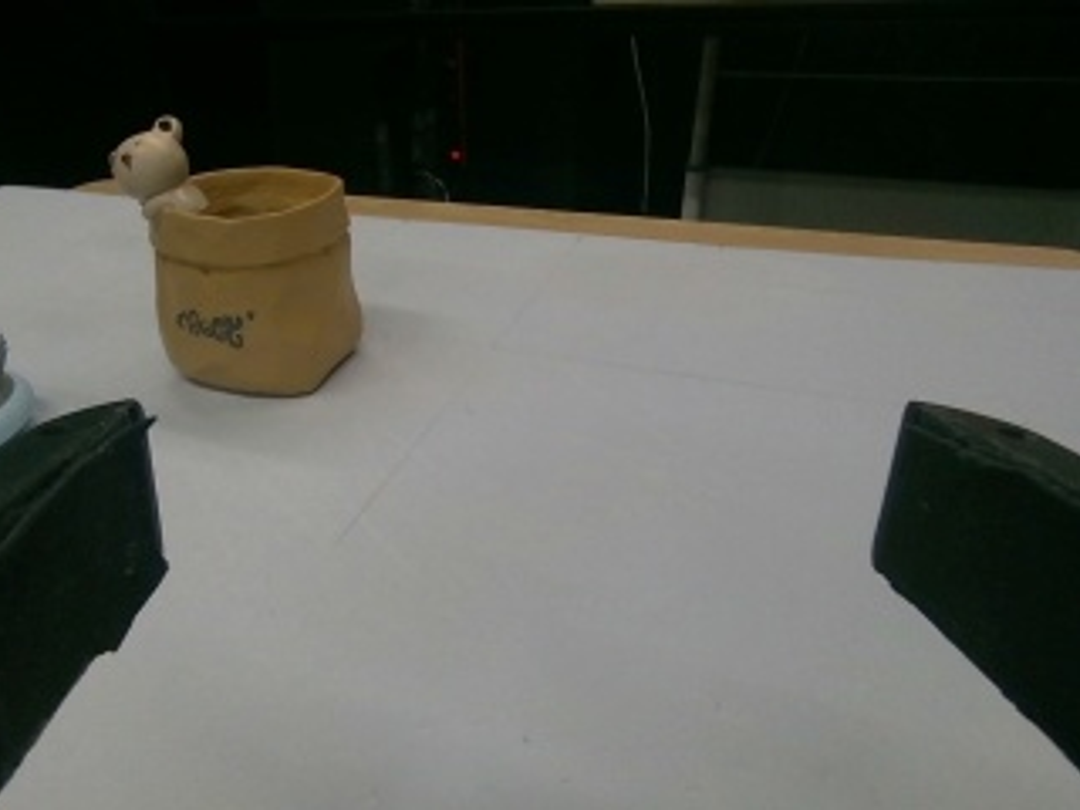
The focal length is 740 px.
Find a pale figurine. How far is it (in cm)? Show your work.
Position in the image: (143, 160)
Endpoints: (120, 185), (187, 161)
Span in the image = sqrt((187 - 120)^2 + (185 - 161)^2) = 71 px
True span ≈ 2.6 cm
Depth = focal length * true span / span in the image = 740 * 2.6 / 71 = 27.1 cm
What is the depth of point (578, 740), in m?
0.17
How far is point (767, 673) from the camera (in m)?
0.18
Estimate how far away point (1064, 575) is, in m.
0.07
